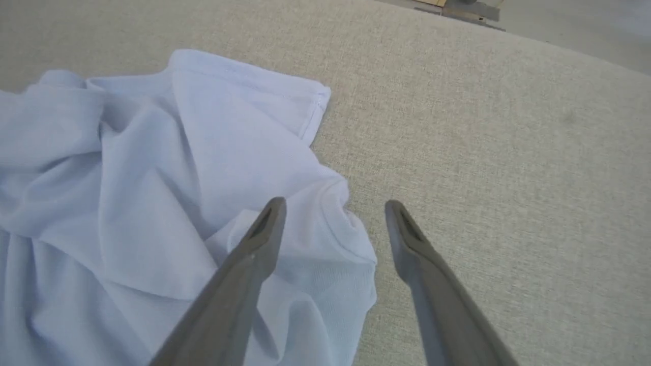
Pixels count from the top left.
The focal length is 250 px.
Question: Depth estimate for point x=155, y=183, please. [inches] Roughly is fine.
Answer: I'd say 6 inches.

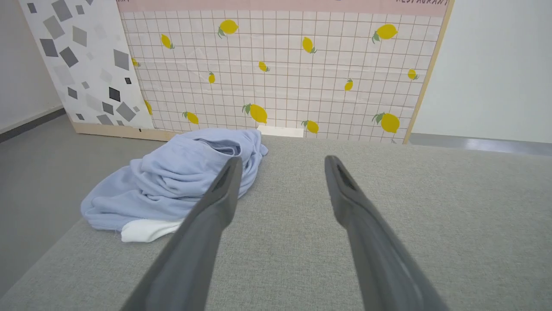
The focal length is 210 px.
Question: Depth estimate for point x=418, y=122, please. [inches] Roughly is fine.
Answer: I'd say 42 inches.

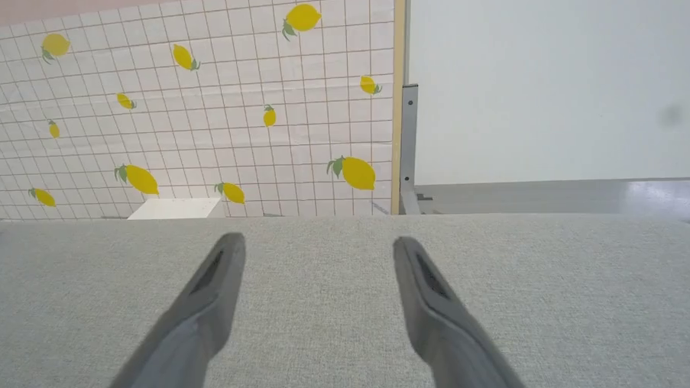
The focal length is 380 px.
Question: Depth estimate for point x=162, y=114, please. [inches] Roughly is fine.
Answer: I'd say 35 inches.

